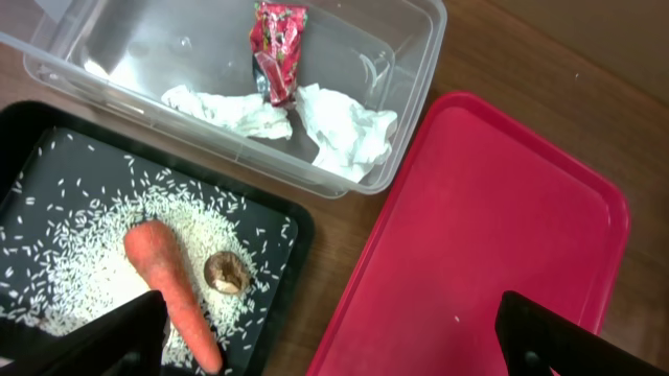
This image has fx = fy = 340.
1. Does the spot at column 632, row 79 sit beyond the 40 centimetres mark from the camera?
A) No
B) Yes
B) Yes
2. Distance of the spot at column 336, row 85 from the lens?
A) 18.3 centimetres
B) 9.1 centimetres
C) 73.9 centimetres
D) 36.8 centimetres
D) 36.8 centimetres
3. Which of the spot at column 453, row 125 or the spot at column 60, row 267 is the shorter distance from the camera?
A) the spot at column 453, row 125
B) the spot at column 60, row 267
B) the spot at column 60, row 267
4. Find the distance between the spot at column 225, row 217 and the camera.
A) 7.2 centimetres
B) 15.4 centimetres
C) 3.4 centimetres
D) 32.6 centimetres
D) 32.6 centimetres
